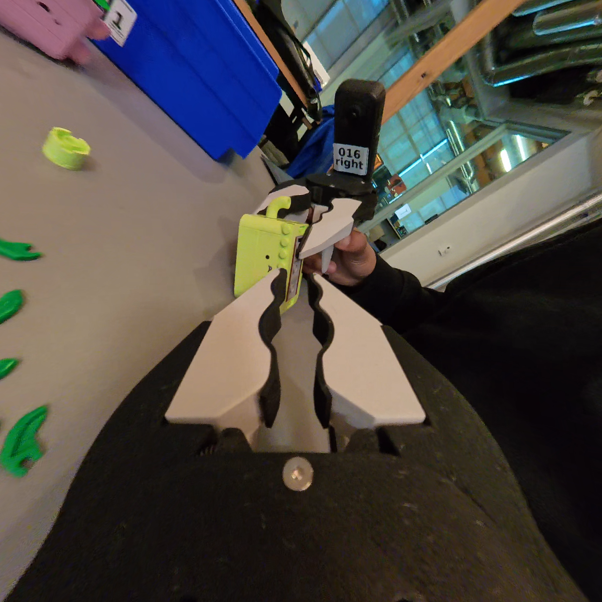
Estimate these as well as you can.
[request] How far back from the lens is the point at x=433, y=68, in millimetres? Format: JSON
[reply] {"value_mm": 2058}
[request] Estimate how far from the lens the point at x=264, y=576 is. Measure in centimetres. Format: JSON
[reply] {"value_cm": 3.9}
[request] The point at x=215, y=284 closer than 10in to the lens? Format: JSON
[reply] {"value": true}
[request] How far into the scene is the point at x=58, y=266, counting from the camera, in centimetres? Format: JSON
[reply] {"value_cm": 11.4}
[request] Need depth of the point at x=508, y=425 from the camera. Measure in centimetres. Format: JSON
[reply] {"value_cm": 18.0}
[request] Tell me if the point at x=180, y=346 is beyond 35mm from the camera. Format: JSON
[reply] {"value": true}
